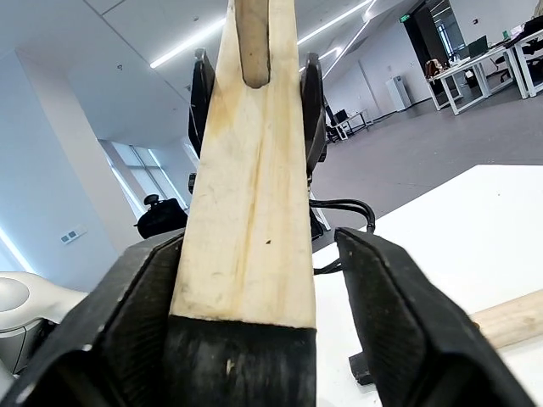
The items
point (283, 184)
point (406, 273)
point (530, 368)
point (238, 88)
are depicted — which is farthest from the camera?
point (530, 368)

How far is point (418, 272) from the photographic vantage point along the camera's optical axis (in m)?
0.06

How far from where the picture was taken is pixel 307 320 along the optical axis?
6.8cm

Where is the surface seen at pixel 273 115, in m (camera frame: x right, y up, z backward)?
(0.002, 0.041, -0.102)

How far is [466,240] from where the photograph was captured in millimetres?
432

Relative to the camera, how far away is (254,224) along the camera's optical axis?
0.261 feet

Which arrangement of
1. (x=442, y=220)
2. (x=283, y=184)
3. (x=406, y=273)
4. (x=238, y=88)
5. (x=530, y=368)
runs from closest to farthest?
(x=406, y=273) < (x=283, y=184) < (x=238, y=88) < (x=530, y=368) < (x=442, y=220)

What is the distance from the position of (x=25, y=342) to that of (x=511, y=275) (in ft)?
1.73

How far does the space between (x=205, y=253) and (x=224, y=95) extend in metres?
0.07

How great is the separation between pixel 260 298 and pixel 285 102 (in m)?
0.08

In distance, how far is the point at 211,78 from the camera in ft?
0.37

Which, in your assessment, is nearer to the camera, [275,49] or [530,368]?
[275,49]

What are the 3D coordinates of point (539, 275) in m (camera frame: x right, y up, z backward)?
(0.325, -0.067, -0.305)

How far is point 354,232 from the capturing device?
0.09 m

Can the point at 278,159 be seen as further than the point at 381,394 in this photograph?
Yes

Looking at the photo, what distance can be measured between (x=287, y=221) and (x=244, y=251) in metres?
0.02

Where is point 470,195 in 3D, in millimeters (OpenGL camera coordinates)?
(428, 53, -546)

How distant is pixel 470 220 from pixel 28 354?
2.085ft

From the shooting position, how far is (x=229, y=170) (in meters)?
0.09

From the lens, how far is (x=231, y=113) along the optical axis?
103 millimetres

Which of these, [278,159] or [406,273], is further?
[278,159]

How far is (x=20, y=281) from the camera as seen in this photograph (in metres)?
0.24
